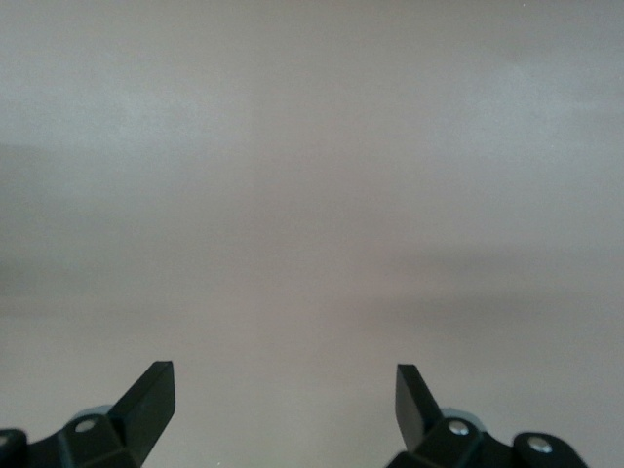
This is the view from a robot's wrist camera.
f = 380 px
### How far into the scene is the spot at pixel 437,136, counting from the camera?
approximately 519 millimetres

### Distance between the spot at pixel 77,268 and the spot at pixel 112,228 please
approximately 79 millimetres

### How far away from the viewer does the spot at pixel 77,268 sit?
approximately 534 millimetres

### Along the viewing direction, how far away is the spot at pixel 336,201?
approximately 529 millimetres

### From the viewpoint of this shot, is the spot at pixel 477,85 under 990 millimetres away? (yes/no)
yes

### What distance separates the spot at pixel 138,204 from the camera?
approximately 524 millimetres

